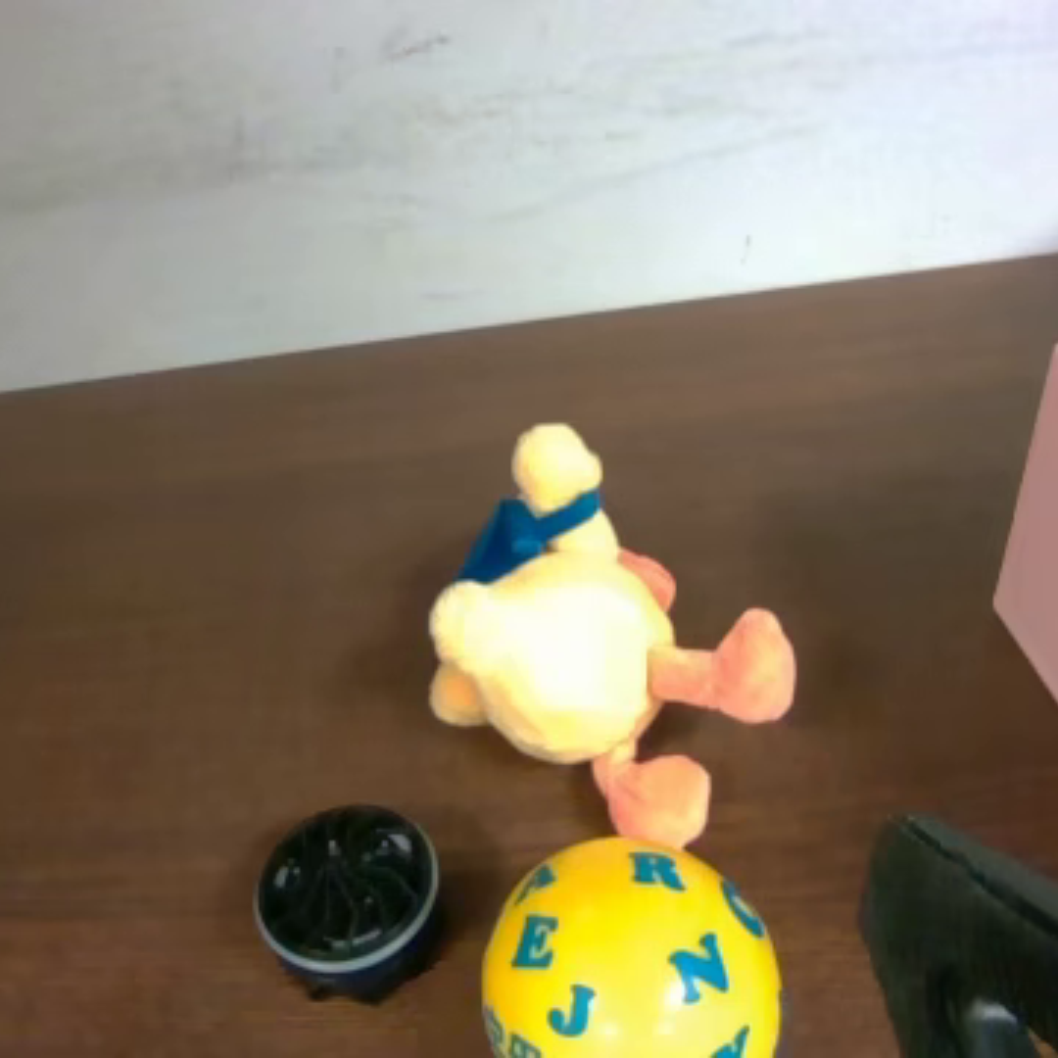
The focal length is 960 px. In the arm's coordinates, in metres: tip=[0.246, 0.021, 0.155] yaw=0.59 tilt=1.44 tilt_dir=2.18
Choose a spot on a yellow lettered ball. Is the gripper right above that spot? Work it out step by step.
Yellow lettered ball: at (630, 959)
Where the gripper would land: below the picture
Gap right in the picture: about 0.029 m
Gap up in the picture: about 0.059 m
Picture right, in the arm's axes = (cos(yaw), sin(yaw)) = (cos(0.59), sin(0.59)) = (0.831, 0.556)
Picture up, in the arm's axes = (-sin(yaw), cos(yaw)) = (-0.556, 0.831)
Move = gap right * picture right + gap up * picture up = 0.029 * (0.831, 0.556) + 0.059 * (-0.556, 0.831) = (-0.009, 0.065) m
Target = tip + move = (0.246, 0.021) + (-0.009, 0.065) = (0.237, 0.086) m
Length of the move = sqrt((-0.009)^2 + 0.065^2) = 0.066 m
Lined up (within 0.02 m)? 0.066 >= 0.02, so no
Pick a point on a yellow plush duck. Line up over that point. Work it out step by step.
Yellow plush duck: at (565, 665)
Where the gripper would land: below the picture
Gap right in the picture: about 0.026 m
Gap up in the picture: about 0.154 m
Picture right, in the arm's axes = (cos(yaw), sin(yaw)) = (cos(0.59), sin(0.59)) = (0.831, 0.556)
Picture up, in the arm's axes = (-sin(yaw), cos(yaw)) = (-0.556, 0.831)
Move = gap right * picture right + gap up * picture up = 0.026 * (0.831, 0.556) + 0.154 * (-0.556, 0.831) = (-0.064, 0.142) m
Target = tip + move = (0.246, 0.021) + (-0.064, 0.142) = (0.182, 0.163) m
Length of the move = sqrt((-0.064)^2 + 0.142^2) = 0.156 m
Lined up already (within 0.02 m)? 0.156 >= 0.02, so no
